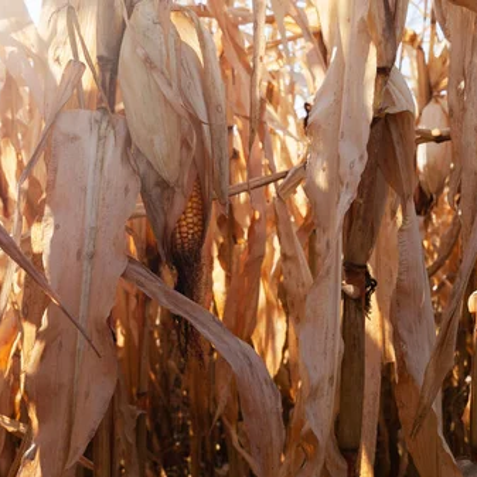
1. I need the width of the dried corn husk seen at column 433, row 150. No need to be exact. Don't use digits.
Five centimetres.
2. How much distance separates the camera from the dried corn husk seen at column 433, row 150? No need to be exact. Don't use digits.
One hundred sixty-seven centimetres.
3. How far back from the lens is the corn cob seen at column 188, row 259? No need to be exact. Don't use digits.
One hundred eleven centimetres.
